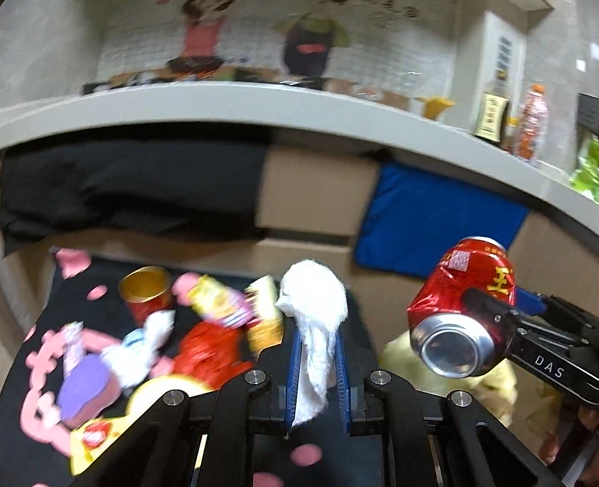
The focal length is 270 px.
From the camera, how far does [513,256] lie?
1.544ft

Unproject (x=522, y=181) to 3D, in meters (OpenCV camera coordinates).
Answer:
(0.418, -0.124, 0.366)

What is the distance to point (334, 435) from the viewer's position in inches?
10.08

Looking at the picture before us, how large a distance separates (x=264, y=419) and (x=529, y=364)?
0.462 feet

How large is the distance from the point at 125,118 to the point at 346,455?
0.53m

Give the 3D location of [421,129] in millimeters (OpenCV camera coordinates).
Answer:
(172, -166, 332)

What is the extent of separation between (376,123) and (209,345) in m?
0.35

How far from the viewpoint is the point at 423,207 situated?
41.1 centimetres

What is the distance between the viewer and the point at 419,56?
29.03 inches

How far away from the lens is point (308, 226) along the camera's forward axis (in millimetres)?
427

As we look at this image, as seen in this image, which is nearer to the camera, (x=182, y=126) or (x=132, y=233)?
(x=182, y=126)

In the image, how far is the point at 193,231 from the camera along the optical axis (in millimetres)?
388

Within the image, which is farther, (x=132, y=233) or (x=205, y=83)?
(x=132, y=233)

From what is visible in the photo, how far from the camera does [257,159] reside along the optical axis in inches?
13.99

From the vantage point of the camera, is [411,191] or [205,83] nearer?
[205,83]

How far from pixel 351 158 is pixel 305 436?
1.245 ft

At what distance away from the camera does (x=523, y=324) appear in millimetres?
117

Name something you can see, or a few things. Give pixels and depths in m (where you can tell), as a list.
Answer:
- table (328,477): 0.208 m
- white tissue wad (314,308)
